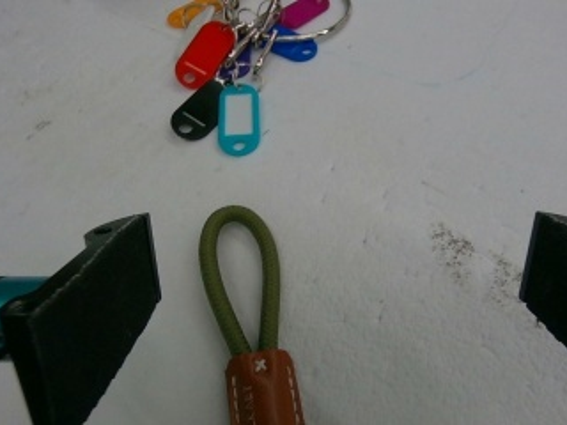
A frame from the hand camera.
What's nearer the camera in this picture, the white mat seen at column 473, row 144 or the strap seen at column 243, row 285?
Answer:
strap
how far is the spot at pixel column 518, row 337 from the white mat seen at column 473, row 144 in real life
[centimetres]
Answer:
9.6
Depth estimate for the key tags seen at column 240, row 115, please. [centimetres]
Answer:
20.5
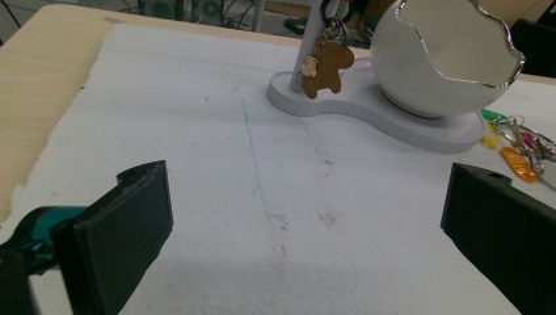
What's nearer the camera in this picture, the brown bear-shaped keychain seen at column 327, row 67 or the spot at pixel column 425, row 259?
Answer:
spot at pixel column 425, row 259
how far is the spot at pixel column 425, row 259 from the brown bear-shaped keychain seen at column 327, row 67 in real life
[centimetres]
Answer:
16.1
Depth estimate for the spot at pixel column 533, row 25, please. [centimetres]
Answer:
245.9
